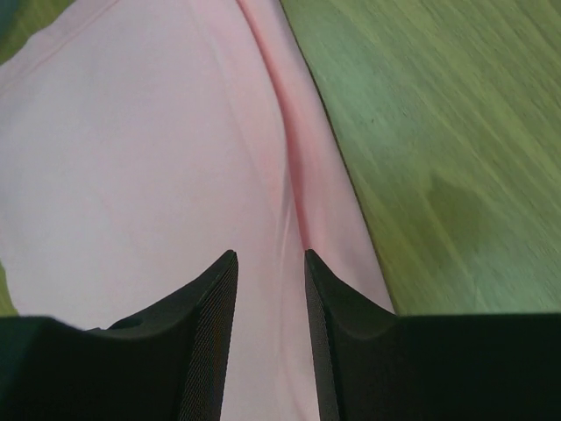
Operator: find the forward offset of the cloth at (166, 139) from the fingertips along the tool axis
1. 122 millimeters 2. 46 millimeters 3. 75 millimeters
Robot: 1. 122 millimeters
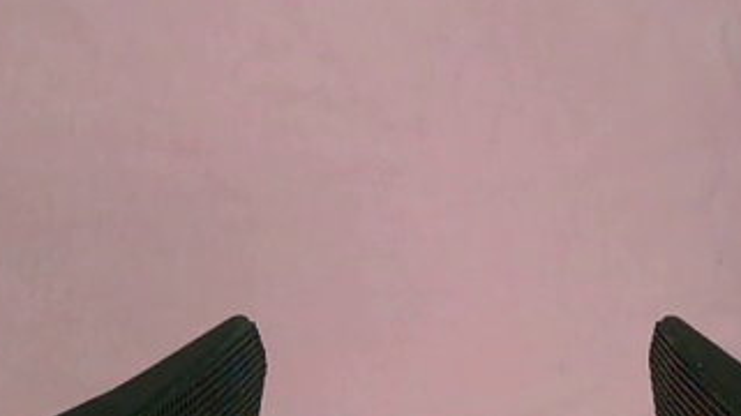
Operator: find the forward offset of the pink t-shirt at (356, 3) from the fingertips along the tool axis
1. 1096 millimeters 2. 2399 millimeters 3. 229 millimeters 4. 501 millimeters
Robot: 3. 229 millimeters
